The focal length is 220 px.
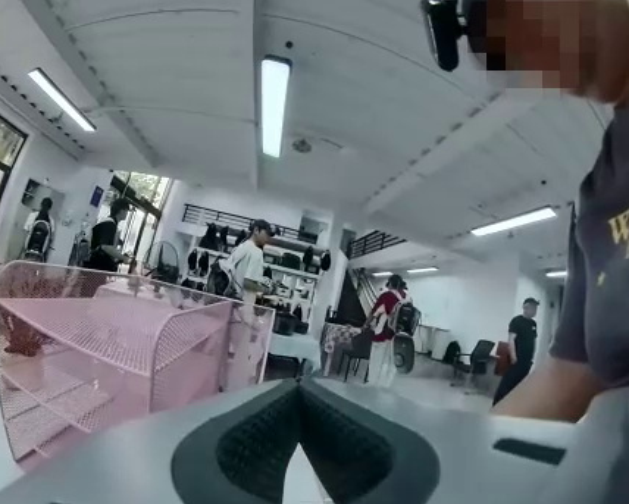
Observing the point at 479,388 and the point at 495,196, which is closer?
the point at 495,196

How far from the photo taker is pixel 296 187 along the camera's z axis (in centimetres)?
381.7

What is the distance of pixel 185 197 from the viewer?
5.35 m

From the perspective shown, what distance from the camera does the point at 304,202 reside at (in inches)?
151.87

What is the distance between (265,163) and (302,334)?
2.50m

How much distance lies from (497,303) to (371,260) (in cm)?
311.8

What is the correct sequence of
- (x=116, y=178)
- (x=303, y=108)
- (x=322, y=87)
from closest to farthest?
(x=322, y=87), (x=303, y=108), (x=116, y=178)

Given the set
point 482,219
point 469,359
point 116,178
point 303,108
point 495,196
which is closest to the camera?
point 303,108

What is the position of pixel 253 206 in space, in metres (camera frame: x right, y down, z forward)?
(-1.594, -1.225, 5.714)

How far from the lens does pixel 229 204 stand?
560.0 centimetres

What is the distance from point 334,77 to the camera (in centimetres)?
166.1

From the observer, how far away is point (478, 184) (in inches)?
98.97

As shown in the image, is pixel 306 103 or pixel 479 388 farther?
pixel 479 388

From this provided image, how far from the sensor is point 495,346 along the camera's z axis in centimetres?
364.2

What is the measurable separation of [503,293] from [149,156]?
279.53 inches

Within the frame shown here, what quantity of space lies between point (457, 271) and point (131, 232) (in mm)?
8949

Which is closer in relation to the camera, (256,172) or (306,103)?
(306,103)

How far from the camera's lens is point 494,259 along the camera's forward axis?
162.50 inches

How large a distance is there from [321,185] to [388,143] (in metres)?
1.48

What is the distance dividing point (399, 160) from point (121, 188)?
263.19 inches

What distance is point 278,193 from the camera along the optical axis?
3779 mm

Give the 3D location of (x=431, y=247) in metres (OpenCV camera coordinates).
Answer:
(2.371, -0.121, 4.285)

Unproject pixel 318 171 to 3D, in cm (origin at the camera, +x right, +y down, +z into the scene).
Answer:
(6.2, -118.9, 320.5)
